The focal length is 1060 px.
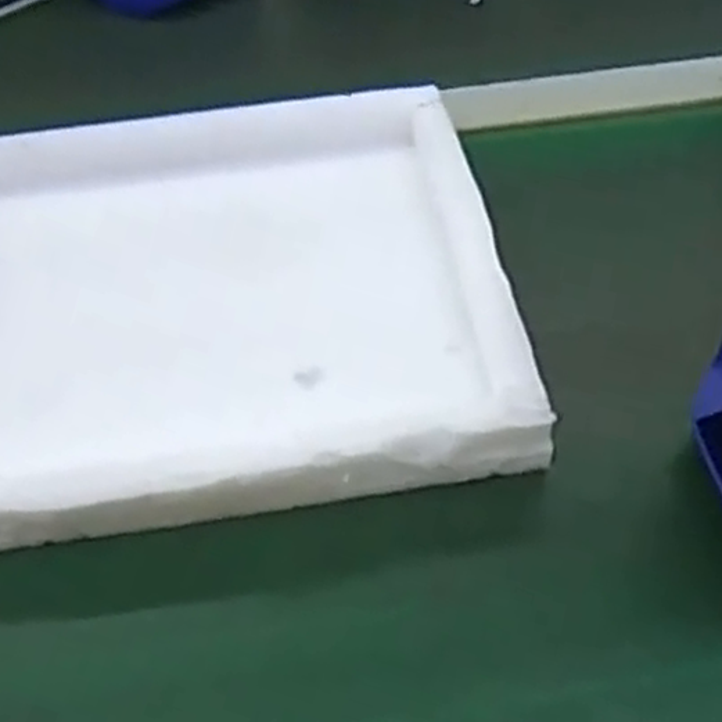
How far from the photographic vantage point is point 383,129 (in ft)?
2.34

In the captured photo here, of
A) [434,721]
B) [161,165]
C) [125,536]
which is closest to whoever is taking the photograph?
[434,721]

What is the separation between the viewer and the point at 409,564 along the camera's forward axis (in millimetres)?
537

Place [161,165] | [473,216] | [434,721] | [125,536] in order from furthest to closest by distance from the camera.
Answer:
[161,165], [473,216], [125,536], [434,721]

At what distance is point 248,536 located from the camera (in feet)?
1.81

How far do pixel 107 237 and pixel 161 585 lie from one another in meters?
0.25

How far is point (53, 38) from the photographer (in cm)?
95.9

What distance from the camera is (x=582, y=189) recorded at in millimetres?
677

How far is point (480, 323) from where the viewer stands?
1.932 ft

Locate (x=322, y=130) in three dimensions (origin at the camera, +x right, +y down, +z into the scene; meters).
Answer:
(-0.027, -0.158, 0.722)

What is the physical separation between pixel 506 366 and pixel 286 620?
0.17 m

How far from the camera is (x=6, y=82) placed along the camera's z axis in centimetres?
97.6

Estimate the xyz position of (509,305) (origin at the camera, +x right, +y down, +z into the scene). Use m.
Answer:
(0.081, -0.030, 0.583)

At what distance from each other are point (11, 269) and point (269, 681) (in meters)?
0.31

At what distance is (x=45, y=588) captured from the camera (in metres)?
0.54

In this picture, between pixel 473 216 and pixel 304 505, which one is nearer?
pixel 304 505

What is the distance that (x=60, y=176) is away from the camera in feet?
2.29

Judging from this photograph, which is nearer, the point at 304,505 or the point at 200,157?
the point at 304,505

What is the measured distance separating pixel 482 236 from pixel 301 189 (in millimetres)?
153

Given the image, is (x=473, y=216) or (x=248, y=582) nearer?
(x=248, y=582)

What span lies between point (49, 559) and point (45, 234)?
23.0cm

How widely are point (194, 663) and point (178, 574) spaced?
0.05 meters

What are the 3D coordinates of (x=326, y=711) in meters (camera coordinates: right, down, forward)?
(-0.016, 0.162, 0.499)
